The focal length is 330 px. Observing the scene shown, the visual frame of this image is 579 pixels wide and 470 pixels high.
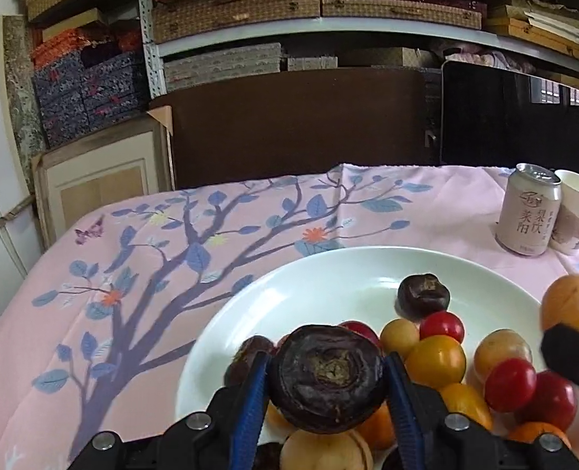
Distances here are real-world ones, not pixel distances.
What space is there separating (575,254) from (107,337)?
1.642 feet

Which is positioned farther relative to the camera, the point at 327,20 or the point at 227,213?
the point at 327,20

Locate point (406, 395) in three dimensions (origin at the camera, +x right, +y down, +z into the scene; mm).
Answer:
(34, 46, 82)

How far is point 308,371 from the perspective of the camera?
10.1cm

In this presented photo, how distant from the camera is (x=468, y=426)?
62mm

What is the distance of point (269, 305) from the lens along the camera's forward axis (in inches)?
9.06

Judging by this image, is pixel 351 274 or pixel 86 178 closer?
pixel 351 274

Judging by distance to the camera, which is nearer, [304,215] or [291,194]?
[304,215]

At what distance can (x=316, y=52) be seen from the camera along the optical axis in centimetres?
99.5

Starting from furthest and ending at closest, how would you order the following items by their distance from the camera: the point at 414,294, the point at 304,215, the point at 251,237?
the point at 304,215 → the point at 251,237 → the point at 414,294

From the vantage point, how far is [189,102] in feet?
3.146

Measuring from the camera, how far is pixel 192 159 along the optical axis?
1016 millimetres

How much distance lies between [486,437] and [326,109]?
99.9 centimetres

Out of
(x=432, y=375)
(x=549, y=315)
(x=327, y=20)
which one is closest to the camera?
(x=549, y=315)

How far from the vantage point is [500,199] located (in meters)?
0.386

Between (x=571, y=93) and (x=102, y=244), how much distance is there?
53.58 inches

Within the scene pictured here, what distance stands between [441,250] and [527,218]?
10.1cm

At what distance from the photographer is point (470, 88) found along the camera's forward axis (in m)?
0.799

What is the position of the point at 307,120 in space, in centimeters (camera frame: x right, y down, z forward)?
(5.0, -35.7, 96.8)

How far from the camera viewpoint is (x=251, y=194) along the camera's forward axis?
0.441 metres

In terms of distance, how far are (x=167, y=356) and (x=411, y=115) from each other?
97.8 cm

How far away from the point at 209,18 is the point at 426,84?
2.317ft

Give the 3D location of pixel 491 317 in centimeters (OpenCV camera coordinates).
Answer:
(15.0, 5.8, 20.2)
